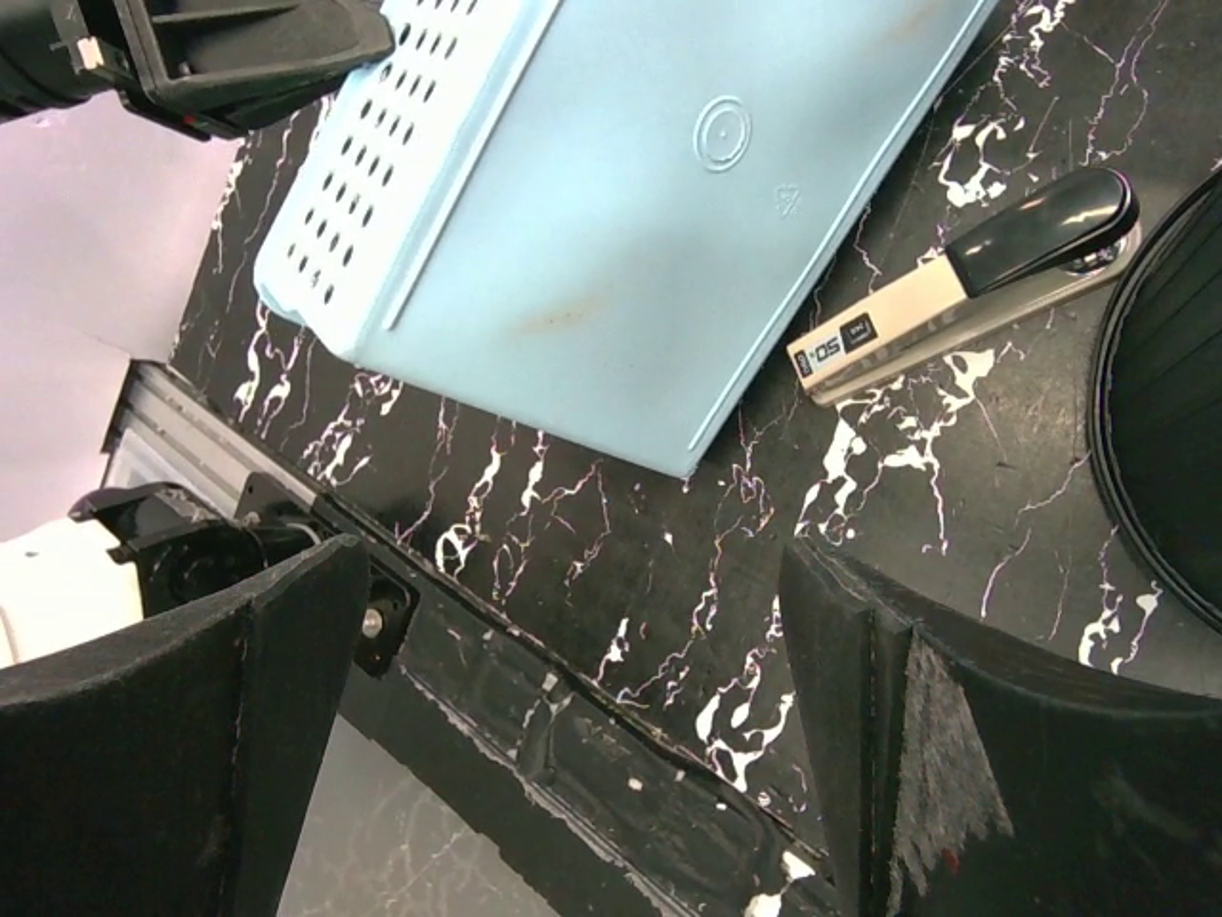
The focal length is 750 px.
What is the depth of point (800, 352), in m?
0.35
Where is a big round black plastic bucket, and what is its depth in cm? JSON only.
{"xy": [1156, 411], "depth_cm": 30.2}
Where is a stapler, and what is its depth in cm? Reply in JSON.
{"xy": [1066, 239], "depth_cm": 28.2}
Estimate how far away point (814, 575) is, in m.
0.13
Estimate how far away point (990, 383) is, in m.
0.34
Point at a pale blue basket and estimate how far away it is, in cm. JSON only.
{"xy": [562, 218], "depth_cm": 25.4}
